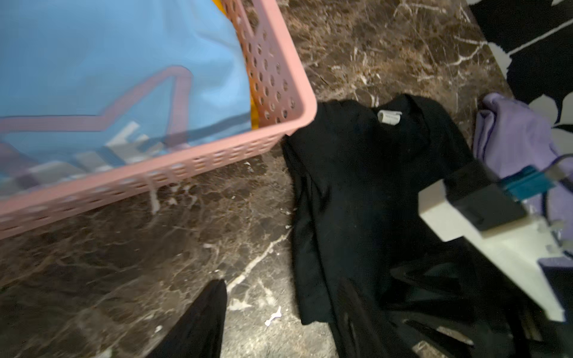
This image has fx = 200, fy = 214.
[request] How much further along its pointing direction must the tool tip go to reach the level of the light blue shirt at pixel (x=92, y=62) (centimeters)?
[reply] ~10.5 centimeters
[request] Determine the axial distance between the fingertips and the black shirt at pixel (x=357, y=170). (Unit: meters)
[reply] ~0.155 meters
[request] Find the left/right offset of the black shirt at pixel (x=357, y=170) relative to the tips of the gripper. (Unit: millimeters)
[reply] 90 millimeters right
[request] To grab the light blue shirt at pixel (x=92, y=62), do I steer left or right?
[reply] left
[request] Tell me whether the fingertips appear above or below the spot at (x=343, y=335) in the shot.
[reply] above
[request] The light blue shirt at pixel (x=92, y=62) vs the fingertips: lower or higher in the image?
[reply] higher
